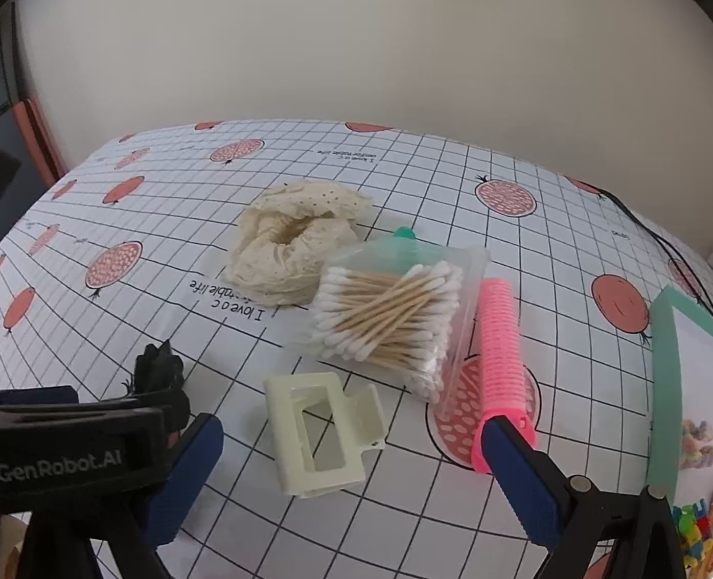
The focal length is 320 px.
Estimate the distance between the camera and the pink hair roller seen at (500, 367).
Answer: 13.5 cm.
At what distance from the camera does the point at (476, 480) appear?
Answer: 12.1 cm.
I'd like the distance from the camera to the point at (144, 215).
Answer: 27.6 cm.
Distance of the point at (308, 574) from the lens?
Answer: 9.4 cm.
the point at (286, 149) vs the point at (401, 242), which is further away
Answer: The point at (286, 149).
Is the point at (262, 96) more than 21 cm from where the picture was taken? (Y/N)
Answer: Y.
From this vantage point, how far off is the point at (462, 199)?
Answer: 26.6 cm.
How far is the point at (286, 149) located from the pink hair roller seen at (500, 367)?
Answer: 32.8 cm.
